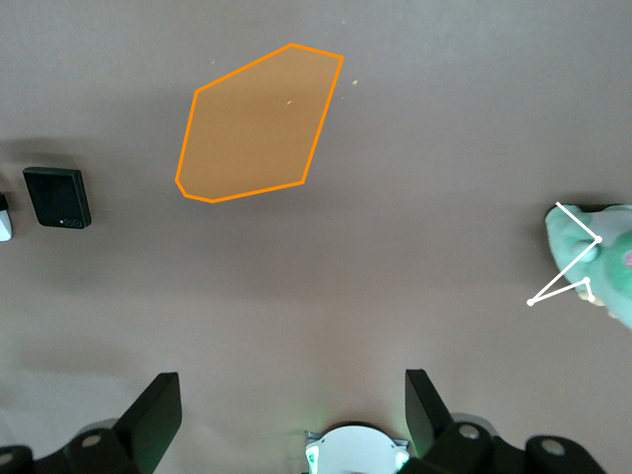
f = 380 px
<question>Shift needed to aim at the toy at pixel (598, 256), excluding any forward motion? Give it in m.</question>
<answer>Right 0.308 meters, up 0.014 meters</answer>
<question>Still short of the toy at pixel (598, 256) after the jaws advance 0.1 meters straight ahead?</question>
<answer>Yes</answer>
